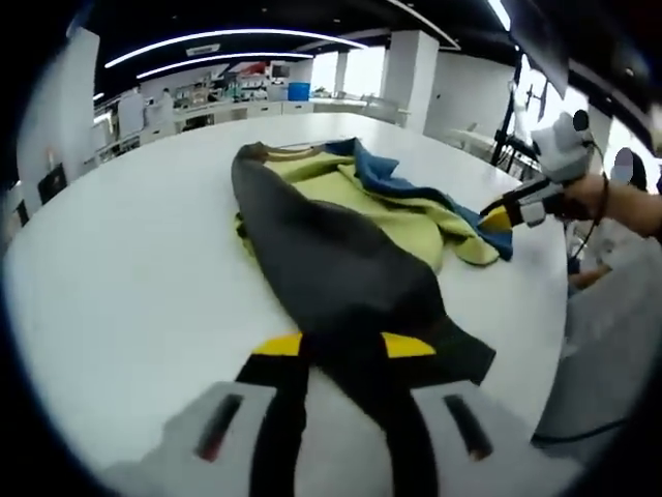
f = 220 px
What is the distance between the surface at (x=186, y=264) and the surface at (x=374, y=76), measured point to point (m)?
Approximately 6.031 metres.

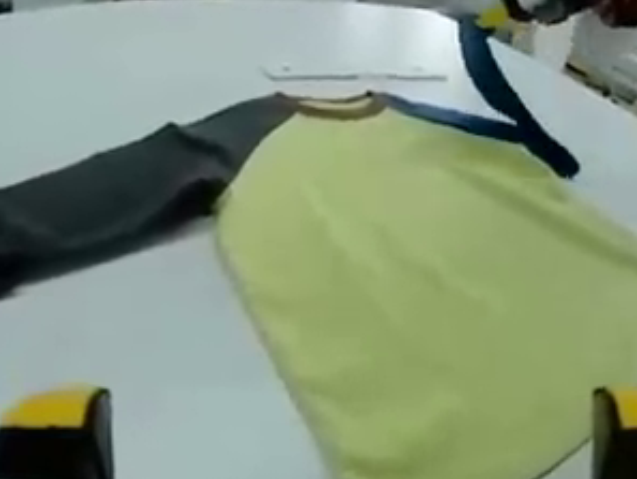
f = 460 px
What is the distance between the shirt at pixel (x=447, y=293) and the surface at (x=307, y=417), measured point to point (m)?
Approximately 0.129 metres.

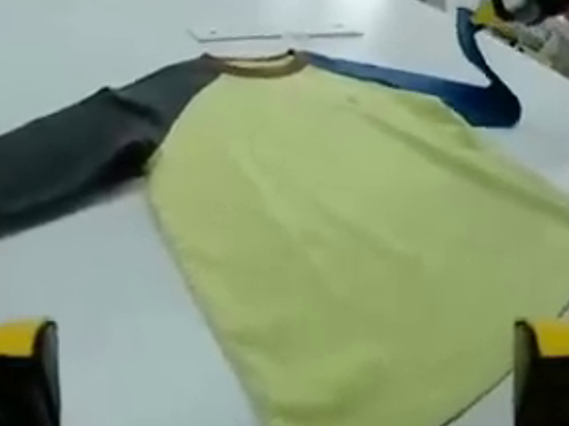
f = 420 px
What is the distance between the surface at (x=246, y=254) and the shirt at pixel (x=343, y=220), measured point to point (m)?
Approximately 0.078 metres.

